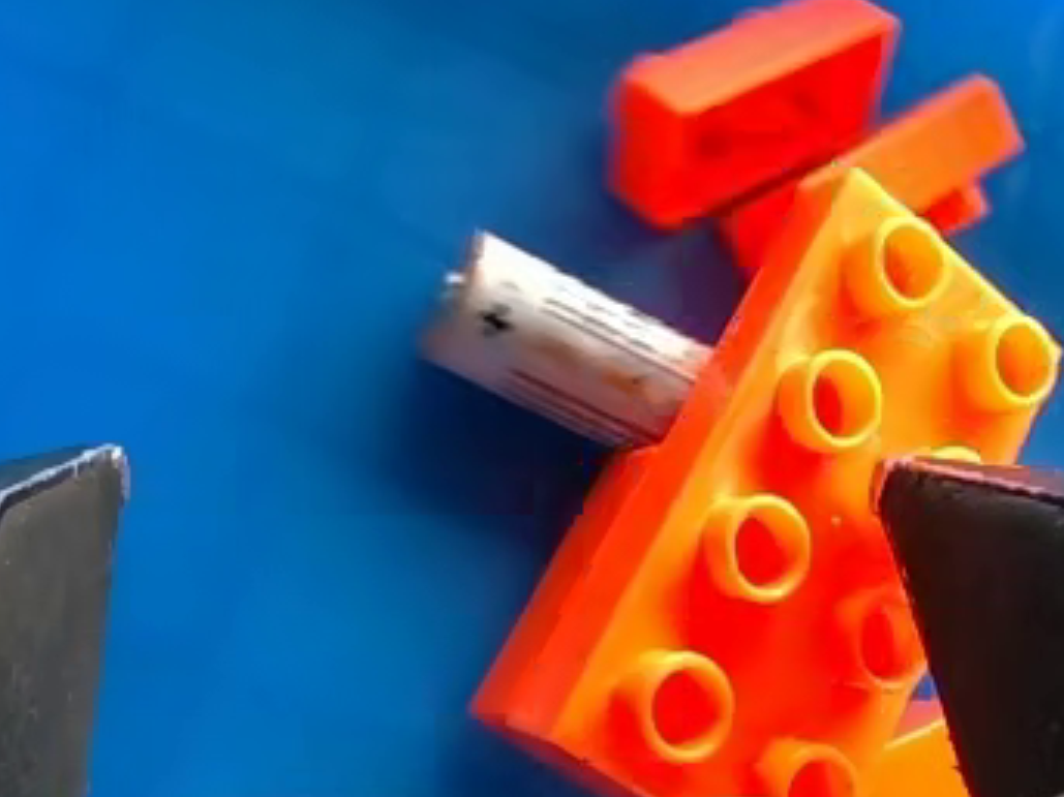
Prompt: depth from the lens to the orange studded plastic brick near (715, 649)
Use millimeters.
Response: 123 mm.

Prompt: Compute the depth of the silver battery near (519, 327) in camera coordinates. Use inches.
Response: 5.1 in.

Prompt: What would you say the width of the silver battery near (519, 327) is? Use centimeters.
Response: 1.5 cm.

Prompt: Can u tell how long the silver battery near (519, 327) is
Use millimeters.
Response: 29 mm.

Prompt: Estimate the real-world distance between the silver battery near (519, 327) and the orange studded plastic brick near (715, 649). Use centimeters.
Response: 3.9 cm.

